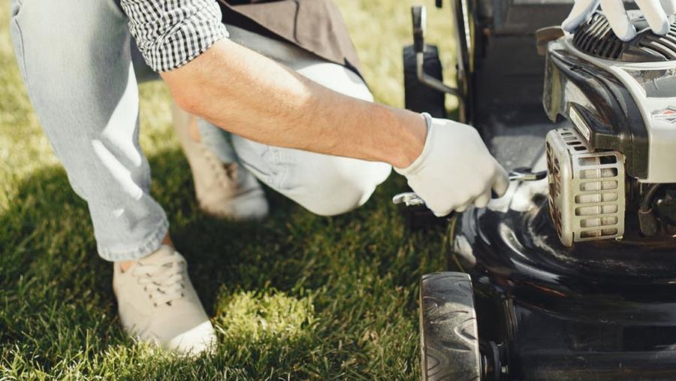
Let me check the distance from the engine cover at (584, 188) to point (127, 214). Measure in m. Leave out the unit.
0.53
Let me check the distance from the white work glove at (454, 169) to the beige sneaker at (218, 177). Measure in m. Leave out the unit.
0.52
Let me check the distance from point (344, 113) to point (262, 255). Measure in m. Leave out the unit.
0.41
